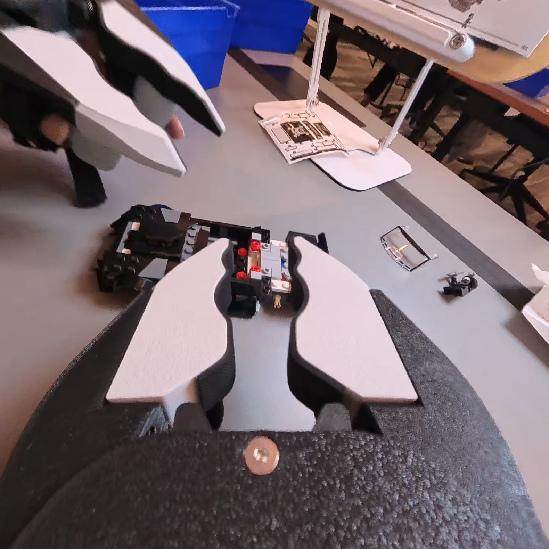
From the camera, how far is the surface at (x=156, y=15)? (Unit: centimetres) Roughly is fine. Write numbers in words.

twenty-seven centimetres

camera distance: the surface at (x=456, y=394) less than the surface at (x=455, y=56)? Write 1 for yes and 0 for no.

1

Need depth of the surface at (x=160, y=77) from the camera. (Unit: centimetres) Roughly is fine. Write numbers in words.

sixteen centimetres

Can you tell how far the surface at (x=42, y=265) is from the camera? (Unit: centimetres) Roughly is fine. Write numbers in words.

eighteen centimetres

